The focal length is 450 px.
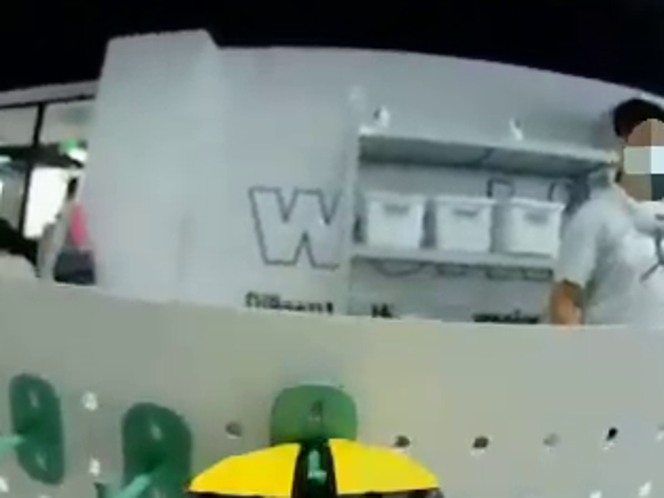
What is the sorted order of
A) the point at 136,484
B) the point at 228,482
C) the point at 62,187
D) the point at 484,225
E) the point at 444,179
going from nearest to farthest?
1. the point at 228,482
2. the point at 136,484
3. the point at 484,225
4. the point at 444,179
5. the point at 62,187

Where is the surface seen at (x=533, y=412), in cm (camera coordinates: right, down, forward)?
(6.5, 5.3, 12.8)

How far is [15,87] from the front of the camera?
10.296ft

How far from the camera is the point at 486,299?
245.0 cm

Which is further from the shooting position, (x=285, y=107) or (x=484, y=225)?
(x=285, y=107)

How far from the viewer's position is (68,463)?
0.130 meters

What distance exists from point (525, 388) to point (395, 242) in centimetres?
190.4

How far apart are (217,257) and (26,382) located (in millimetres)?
2547

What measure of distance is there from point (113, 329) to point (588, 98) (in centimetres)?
318.6

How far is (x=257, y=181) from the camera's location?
2.642m

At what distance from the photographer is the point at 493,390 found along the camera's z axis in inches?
5.06

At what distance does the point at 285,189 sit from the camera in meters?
2.635

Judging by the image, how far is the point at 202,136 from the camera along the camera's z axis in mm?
2571

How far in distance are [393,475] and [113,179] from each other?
2.765m

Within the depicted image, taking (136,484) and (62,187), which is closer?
(136,484)

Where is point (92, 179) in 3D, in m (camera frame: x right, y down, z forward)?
(-1.468, -0.423, 2.457)

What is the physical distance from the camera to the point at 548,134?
254.8 cm

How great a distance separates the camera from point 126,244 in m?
2.444

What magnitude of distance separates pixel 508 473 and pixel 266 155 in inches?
104.06

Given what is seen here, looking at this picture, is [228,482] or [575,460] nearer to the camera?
[228,482]

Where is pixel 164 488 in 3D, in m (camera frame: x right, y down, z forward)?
(-0.056, 0.082, 0.129)

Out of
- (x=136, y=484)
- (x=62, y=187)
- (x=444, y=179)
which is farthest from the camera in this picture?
(x=62, y=187)

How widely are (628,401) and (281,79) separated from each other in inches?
111.14
